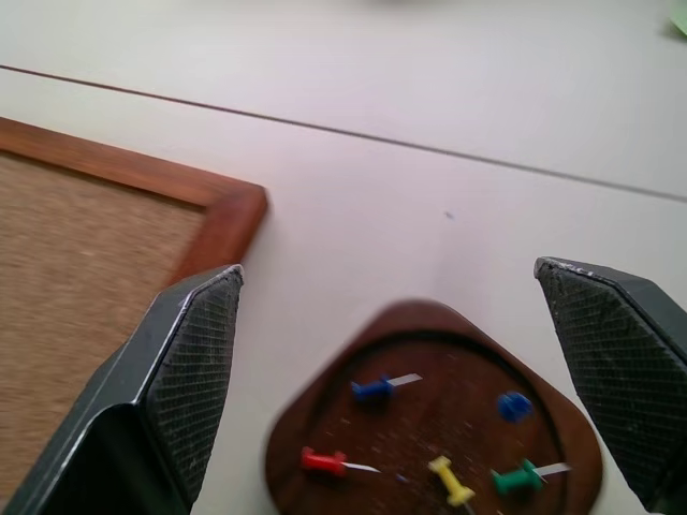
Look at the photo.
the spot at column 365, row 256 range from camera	184 millimeters
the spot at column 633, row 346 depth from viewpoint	68 millimeters
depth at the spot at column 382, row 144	213 millimeters
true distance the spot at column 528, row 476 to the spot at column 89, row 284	177 millimeters
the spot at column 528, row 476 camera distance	134 millimeters
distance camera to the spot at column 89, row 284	171 millimeters
